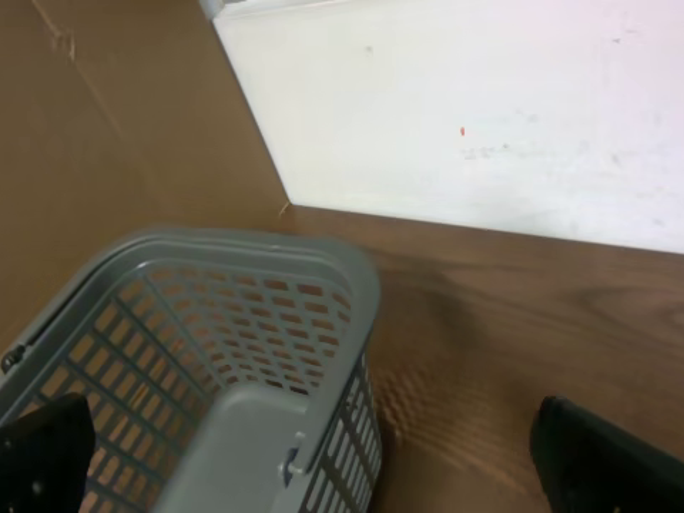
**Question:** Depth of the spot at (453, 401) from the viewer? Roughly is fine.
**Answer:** Approximately 55cm

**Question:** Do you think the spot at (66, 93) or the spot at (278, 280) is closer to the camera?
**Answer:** The spot at (278, 280)

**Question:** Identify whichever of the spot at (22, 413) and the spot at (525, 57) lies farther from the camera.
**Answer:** The spot at (525, 57)

